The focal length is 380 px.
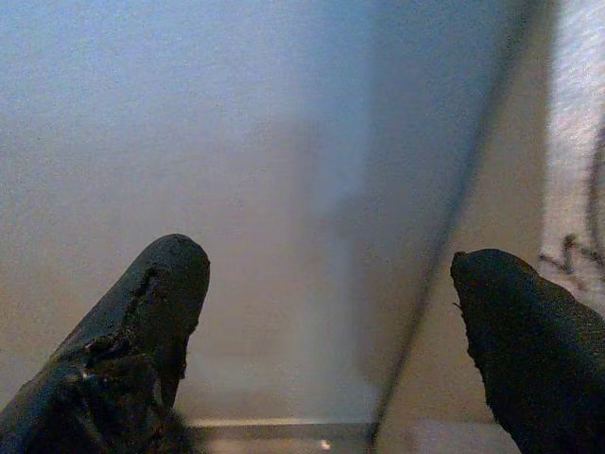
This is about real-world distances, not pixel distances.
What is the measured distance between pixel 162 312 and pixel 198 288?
1.9 centimetres

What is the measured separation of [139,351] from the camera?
65 mm

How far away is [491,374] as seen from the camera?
0.273ft

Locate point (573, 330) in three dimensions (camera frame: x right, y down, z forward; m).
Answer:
(0.046, 0.018, 0.065)

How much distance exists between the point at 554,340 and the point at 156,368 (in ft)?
0.227

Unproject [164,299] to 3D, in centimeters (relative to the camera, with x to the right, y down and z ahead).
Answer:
(-2.7, 1.5, 7.7)

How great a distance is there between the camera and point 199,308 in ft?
0.306

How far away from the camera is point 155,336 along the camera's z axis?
0.070m

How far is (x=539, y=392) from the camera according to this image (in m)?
0.068

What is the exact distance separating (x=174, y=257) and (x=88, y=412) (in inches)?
1.43

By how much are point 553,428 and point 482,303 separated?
0.028 meters

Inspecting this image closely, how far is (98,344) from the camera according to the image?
0.201ft

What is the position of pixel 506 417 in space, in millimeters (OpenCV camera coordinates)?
(41, 39, 77)

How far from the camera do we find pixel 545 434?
0.220ft

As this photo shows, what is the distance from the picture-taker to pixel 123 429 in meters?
0.061

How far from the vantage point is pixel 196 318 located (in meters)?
0.090
